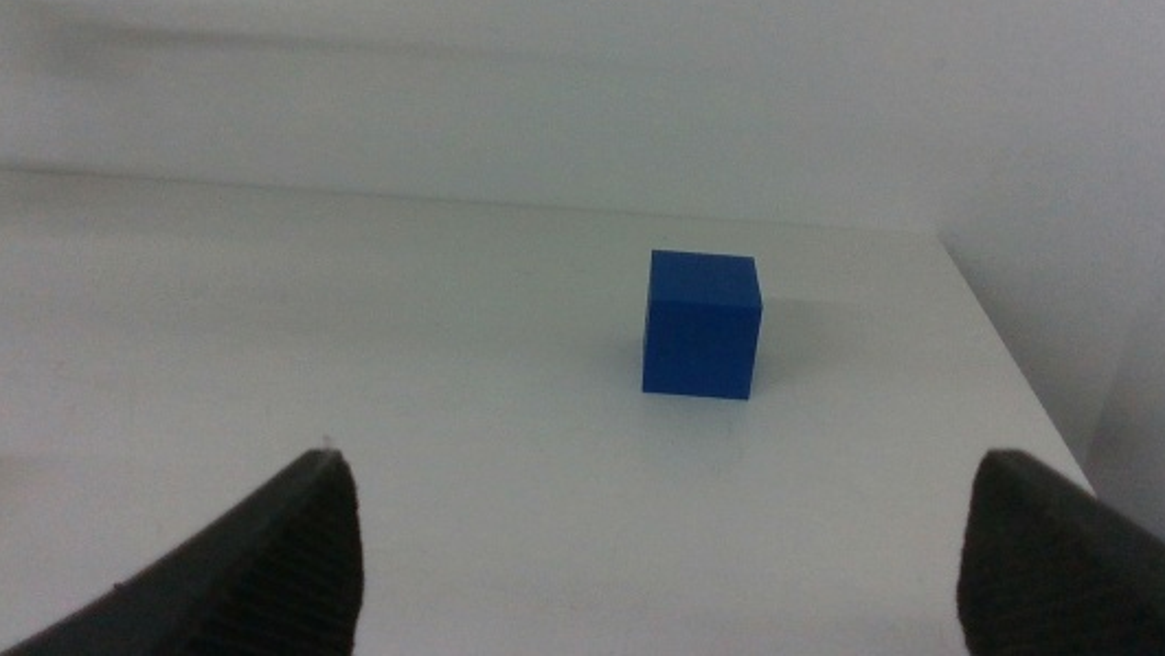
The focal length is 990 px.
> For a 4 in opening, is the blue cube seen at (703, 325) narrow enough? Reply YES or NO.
YES
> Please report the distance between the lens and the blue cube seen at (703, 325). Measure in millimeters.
441 mm
